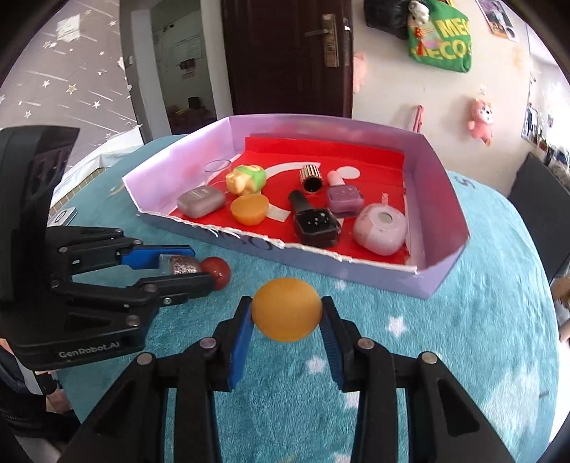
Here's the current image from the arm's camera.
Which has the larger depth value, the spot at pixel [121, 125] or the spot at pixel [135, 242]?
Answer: the spot at pixel [121, 125]
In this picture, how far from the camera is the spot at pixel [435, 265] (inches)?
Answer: 4.3 inches
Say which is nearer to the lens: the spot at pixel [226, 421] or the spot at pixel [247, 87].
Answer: the spot at pixel [226, 421]
